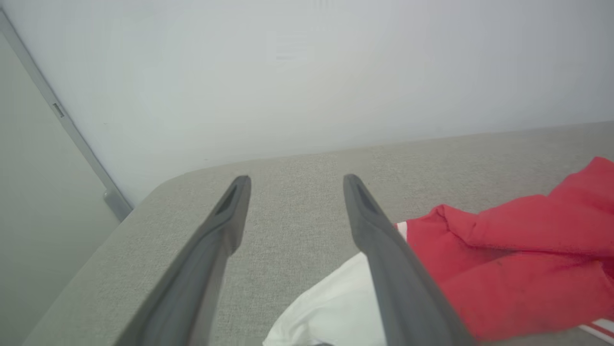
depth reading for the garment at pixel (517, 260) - 17.9 centimetres
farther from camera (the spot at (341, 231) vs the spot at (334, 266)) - The spot at (341, 231)
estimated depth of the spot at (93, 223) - 65.8 centimetres
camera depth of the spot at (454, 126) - 57.5 centimetres
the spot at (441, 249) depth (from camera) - 21.2 centimetres
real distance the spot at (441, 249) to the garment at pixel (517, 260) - 5.6 centimetres
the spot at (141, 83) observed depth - 56.1 centimetres
